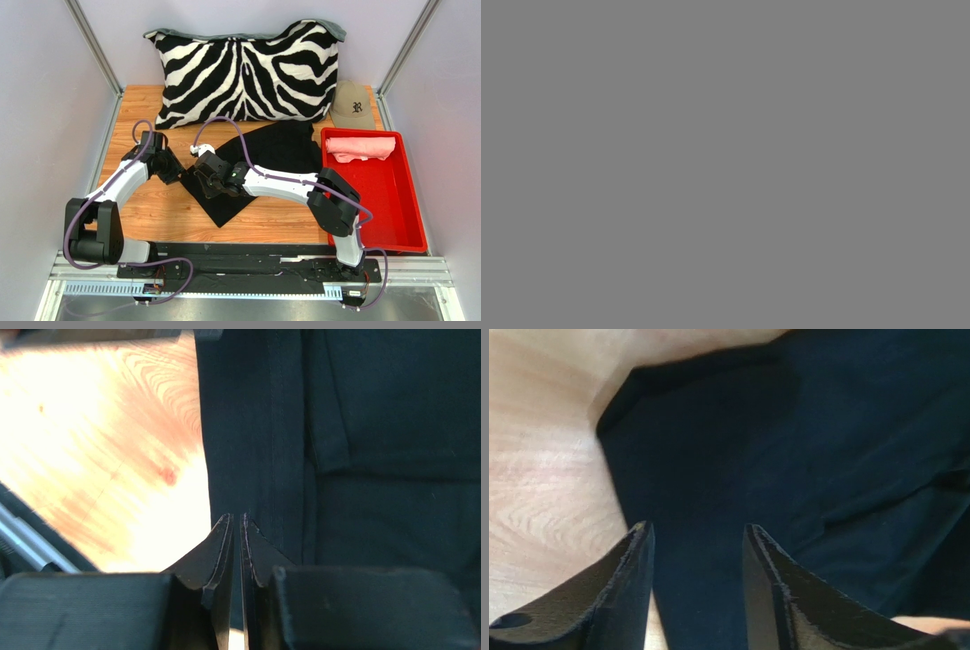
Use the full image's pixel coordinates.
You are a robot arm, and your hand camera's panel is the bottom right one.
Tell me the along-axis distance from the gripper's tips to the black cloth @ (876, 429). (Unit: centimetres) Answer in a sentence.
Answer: The gripper's remaining advance to be level with the black cloth @ (876, 429) is 9.6 centimeters.
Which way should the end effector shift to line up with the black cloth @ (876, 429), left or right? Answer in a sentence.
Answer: In this image, the black cloth @ (876, 429) sits on the gripper's right.
